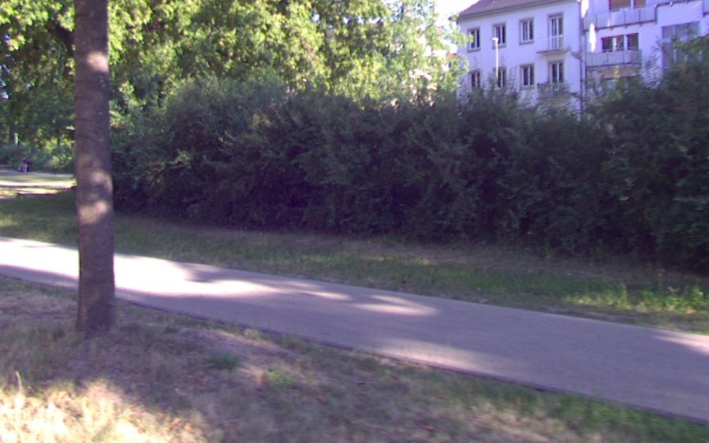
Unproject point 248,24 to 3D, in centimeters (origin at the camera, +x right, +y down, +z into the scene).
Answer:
(-213, -382, 1538)

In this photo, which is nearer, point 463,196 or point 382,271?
point 463,196

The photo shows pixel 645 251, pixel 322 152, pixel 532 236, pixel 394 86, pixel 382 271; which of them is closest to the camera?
pixel 645 251

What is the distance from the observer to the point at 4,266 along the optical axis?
1391cm

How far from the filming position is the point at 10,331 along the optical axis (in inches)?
343

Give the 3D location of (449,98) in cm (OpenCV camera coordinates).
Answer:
(630, -803, 5222)

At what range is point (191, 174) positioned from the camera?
12.8 m

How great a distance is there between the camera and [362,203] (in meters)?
10.6

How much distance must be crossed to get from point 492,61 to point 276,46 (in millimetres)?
47079

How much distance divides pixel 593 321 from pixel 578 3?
173 ft

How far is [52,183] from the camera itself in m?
62.8

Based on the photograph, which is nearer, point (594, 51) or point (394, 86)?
point (394, 86)

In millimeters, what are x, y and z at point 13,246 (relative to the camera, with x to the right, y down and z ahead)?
(-7324, 521, 16648)

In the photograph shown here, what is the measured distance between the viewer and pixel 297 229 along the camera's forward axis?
36.2 ft

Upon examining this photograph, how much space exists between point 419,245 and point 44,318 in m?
5.28

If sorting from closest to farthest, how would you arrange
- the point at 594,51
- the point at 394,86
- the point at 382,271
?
the point at 382,271 < the point at 394,86 < the point at 594,51

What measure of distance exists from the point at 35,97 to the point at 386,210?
15.7 metres

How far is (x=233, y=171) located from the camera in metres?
12.2

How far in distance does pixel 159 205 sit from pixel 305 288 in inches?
124

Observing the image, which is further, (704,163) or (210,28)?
(210,28)

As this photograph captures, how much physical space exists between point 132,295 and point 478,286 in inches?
188

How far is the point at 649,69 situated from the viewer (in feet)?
169

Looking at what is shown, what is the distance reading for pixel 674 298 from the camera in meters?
7.54
